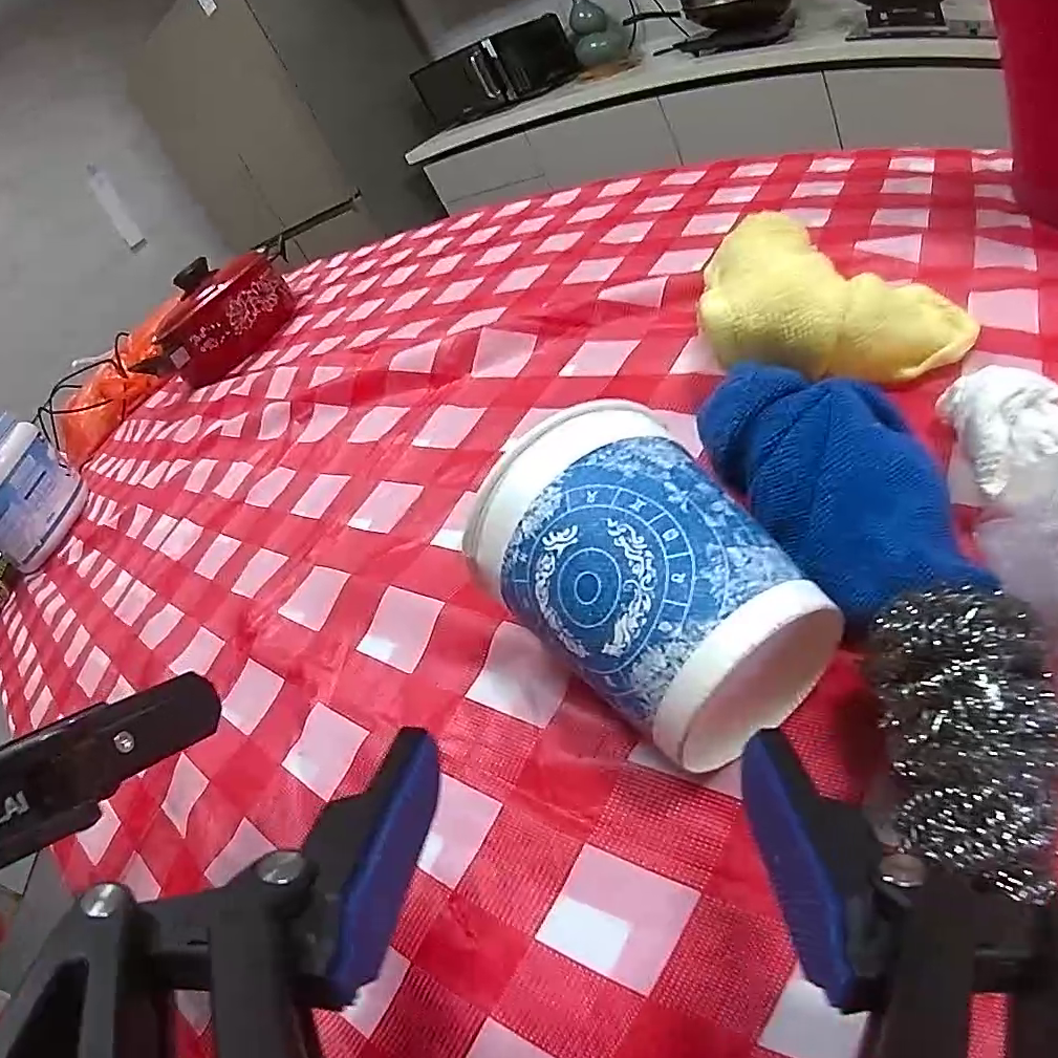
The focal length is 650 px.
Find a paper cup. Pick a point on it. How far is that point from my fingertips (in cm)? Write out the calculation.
Where the fingertips would meet: pixel (590, 752), depth ≈ 12.9 cm
Paper cup: pixel (643, 575), depth ≈ 14.0 cm
Forward = object depth - fingertip depth = 14.0 - 12.9 = 1.1 cm
Right of the fingertips ≈ 1.2 cm
Down from the fingertips ≈ -3.6 cm
Distance = √(forward² + right² + down²) = √(1.1² + 1.2² + (-3.6)²) = 4.0 cm
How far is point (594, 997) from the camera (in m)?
0.134
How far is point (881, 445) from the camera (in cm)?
16.0
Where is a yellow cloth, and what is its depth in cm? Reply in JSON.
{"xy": [833, 319], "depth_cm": 20.7}
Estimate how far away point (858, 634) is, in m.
0.161
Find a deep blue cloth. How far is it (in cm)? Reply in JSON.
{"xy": [833, 492], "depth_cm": 15.6}
